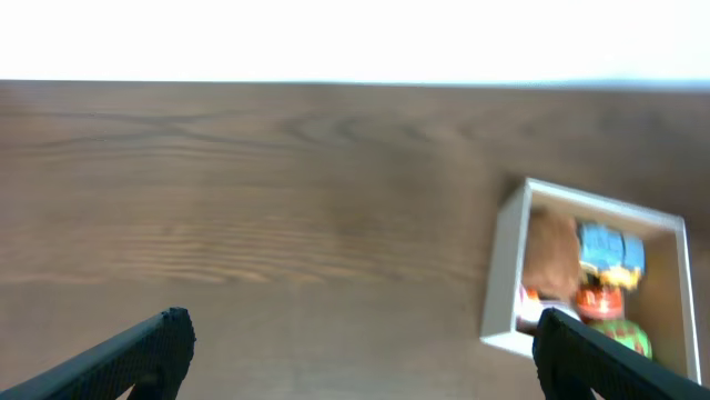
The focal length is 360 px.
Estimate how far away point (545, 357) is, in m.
0.088
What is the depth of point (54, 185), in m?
0.543
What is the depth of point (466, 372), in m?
0.443
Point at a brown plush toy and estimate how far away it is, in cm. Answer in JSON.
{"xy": [553, 268], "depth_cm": 42.1}
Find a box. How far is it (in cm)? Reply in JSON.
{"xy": [659, 305], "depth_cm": 41.6}
